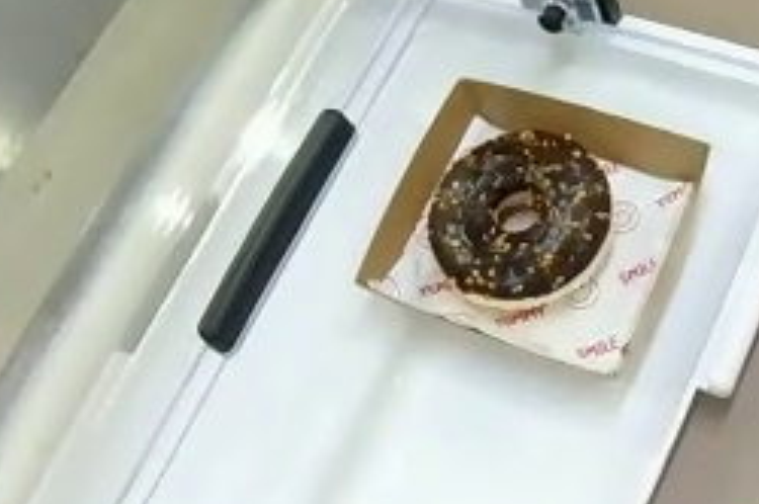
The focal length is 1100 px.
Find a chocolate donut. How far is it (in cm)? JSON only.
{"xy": [523, 207], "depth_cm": 54.3}
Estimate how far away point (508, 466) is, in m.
0.507
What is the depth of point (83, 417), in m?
0.390
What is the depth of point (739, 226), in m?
0.525
